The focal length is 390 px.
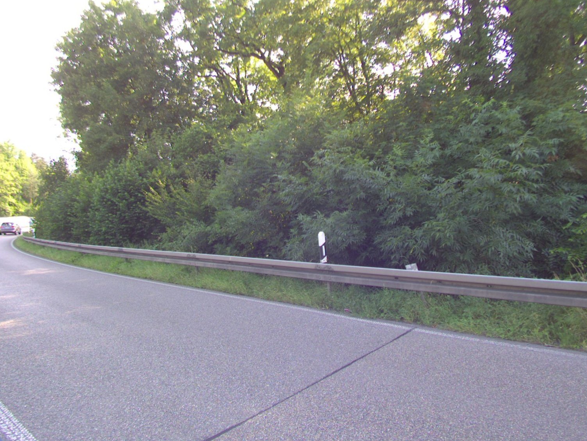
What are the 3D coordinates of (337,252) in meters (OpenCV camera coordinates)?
(0.90, 0.63, 8.05)

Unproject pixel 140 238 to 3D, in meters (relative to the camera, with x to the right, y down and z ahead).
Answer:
(-7.13, 0.82, 17.83)

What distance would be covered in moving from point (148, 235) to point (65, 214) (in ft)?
25.6

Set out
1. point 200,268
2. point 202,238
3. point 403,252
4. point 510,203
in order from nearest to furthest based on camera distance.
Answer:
point 510,203
point 403,252
point 200,268
point 202,238

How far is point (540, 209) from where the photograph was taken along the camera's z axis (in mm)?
7766

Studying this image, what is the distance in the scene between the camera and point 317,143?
35.5 feet

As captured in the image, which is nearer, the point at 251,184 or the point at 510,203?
the point at 510,203

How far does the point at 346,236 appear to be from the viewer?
7380mm

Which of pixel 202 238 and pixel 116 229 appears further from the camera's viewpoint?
pixel 116 229

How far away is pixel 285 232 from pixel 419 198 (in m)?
5.53

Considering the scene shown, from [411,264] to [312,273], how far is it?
1.74 metres

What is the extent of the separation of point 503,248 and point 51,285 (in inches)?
386

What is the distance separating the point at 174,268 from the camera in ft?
34.8

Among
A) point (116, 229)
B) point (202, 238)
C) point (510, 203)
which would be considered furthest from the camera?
point (116, 229)

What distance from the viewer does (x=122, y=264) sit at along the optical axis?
478 inches

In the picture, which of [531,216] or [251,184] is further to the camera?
[251,184]

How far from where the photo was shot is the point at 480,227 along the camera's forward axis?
276 inches

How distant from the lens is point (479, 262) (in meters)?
6.56

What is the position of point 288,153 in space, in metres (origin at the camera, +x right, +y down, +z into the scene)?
(-0.13, -1.78, 10.72)

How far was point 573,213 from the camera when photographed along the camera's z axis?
794 cm

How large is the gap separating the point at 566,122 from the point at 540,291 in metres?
4.16

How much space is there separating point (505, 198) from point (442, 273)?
1.54 metres

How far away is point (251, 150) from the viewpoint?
37.9 feet
